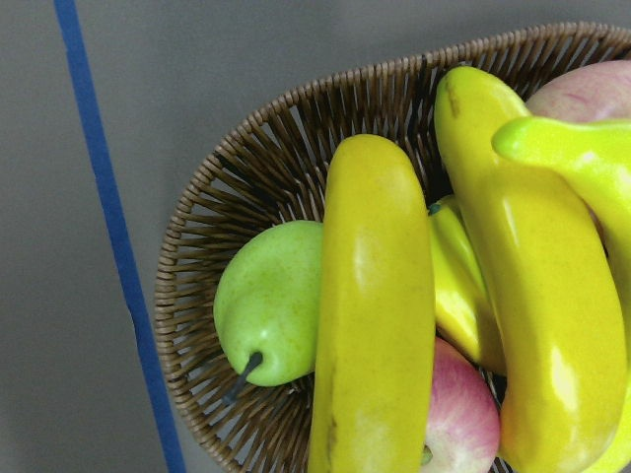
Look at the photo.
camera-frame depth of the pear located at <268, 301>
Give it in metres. The pear located at <268, 301> sits about 0.171 m away.
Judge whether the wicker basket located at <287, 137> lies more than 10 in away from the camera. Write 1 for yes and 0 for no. 0
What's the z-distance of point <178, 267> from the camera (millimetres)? It's 210 mm away.
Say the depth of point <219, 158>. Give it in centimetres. Approximately 20.2 cm.
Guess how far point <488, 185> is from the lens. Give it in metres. The camera is 0.175 m from point <488, 185>.
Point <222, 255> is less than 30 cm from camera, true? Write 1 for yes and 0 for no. 1
